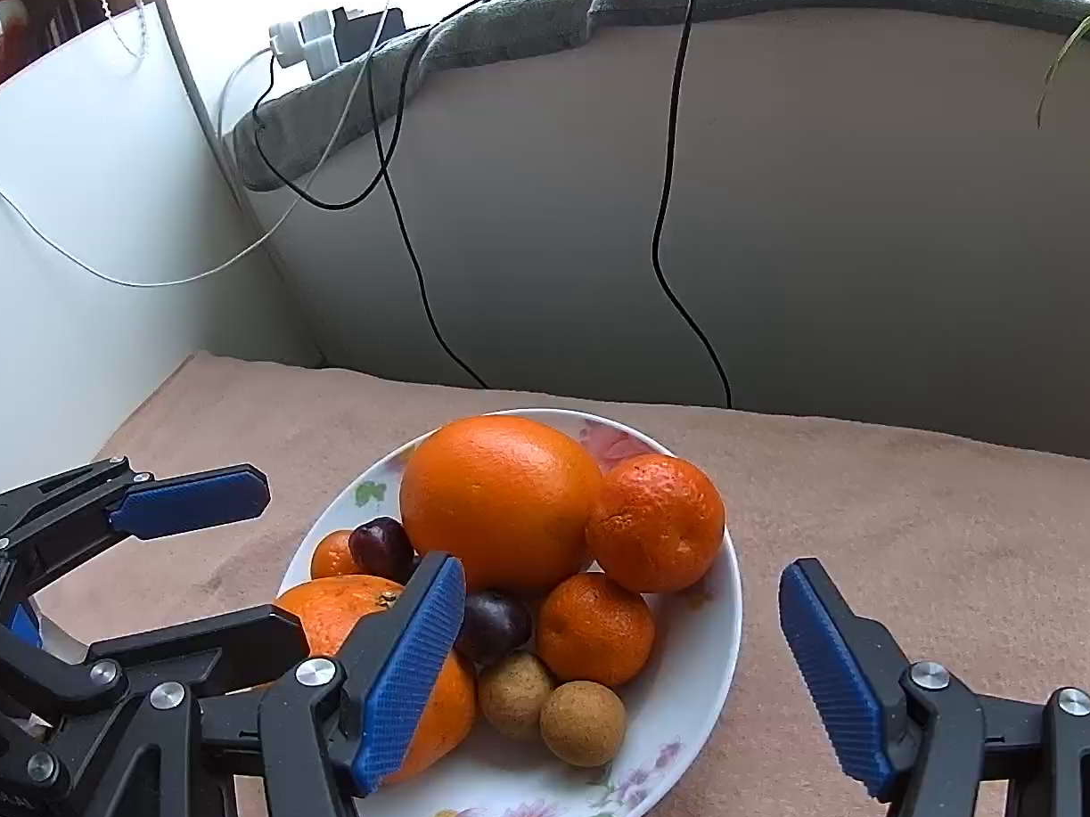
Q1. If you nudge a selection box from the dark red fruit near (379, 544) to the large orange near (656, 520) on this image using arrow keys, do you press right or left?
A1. right

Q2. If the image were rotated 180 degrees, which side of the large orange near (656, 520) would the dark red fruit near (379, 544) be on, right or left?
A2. right

